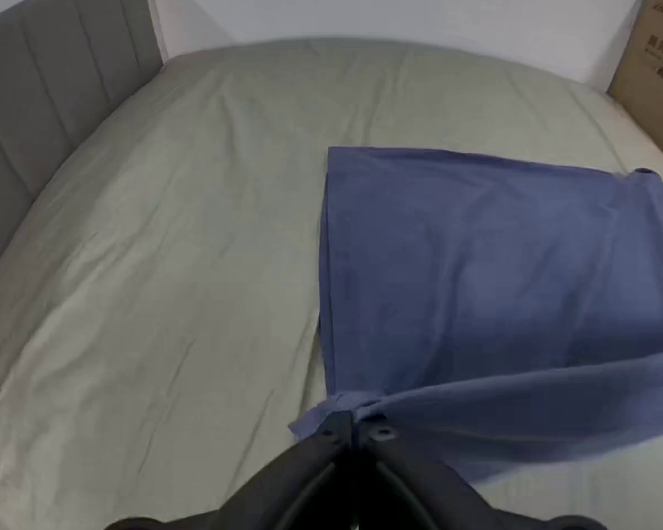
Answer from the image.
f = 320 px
camera to the spot at (414, 279) longer than camera to the spot at (136, 92)?
(A) No
(B) Yes
=> A
which is deeper the spot at (284, 279) or the spot at (347, 201)
(A) the spot at (347, 201)
(B) the spot at (284, 279)
=> A
Nearer to camera: the spot at (564, 493), or the spot at (145, 113)?
(A) the spot at (145, 113)
(B) the spot at (564, 493)
=> B
What's the camera's distance to the spot at (76, 363)?
(A) 240 millimeters
(B) 482 millimeters
(C) 119 millimeters
(D) 967 millimeters
=> A
Could you tell me how far apart the spot at (414, 279) and the spot at (564, 493) really are?
(A) 421 millimeters
(B) 229 millimeters
(C) 774 millimeters
(D) 1423 millimeters
=> B
How far from the spot at (284, 279) is the spot at (145, 113)?
(A) 263 millimeters
(B) 530 millimeters
=> B
What's the as-the-crow-flies distance from the spot at (136, 92) to the spot at (347, 201)?
(A) 1486 millimeters
(B) 703 millimeters
=> B
